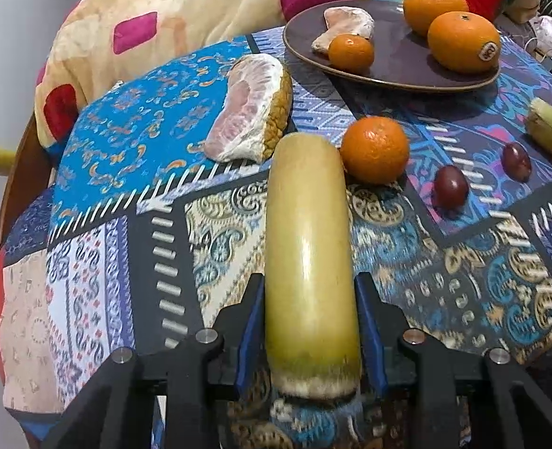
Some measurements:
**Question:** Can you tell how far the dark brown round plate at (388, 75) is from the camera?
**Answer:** 18.3 cm

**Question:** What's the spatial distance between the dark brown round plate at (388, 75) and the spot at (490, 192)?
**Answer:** 11.4 cm

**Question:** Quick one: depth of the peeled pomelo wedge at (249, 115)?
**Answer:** 16.7 cm

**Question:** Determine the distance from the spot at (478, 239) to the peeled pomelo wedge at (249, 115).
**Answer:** 14.7 cm

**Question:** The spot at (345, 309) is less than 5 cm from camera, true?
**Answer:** no

